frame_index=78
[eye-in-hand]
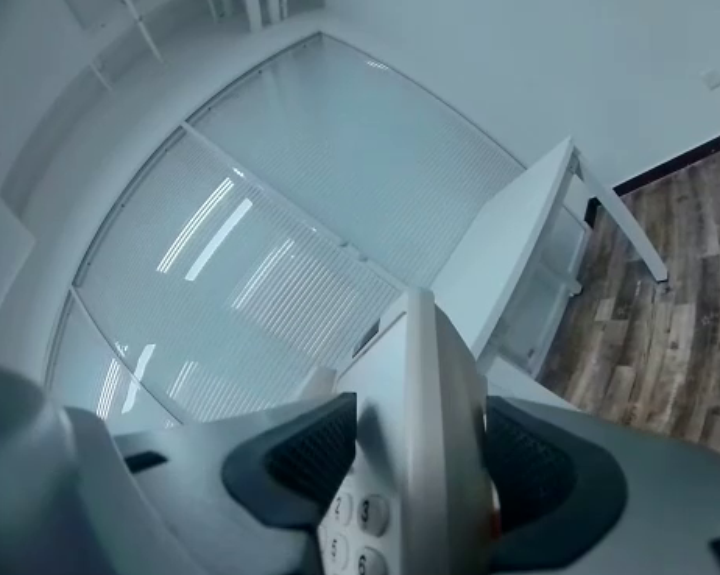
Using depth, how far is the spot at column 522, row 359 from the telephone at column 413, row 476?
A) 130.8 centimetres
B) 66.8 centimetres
A
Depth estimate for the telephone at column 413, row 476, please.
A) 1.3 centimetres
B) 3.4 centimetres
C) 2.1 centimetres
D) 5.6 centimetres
D
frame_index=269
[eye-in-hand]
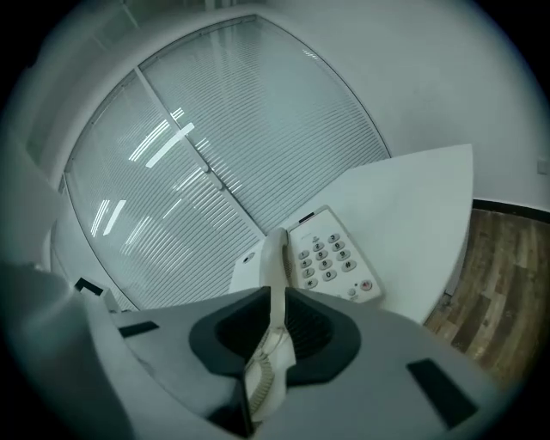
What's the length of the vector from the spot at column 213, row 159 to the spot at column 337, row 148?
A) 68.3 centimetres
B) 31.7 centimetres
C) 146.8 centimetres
A
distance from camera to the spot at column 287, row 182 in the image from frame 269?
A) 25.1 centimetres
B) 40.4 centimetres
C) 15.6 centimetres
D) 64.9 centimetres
D
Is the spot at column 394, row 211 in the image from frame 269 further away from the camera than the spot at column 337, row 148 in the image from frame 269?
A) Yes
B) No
B
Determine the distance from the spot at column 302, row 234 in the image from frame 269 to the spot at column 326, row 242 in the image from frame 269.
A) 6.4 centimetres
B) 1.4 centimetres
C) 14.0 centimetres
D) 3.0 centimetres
A
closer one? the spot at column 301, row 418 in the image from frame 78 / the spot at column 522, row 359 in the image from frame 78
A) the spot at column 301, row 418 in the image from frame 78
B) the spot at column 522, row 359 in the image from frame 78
A
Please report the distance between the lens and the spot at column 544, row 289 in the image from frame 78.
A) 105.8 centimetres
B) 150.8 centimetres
A
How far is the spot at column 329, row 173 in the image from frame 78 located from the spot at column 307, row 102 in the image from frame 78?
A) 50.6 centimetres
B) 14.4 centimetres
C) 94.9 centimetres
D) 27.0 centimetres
A
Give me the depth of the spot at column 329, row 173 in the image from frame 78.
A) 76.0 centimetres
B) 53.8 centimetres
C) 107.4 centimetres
C
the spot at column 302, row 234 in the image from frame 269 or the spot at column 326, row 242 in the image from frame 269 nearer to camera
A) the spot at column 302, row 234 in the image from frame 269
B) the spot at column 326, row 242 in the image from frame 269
B
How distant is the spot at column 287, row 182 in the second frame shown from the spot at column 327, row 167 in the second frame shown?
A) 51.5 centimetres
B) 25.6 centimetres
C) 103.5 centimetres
B
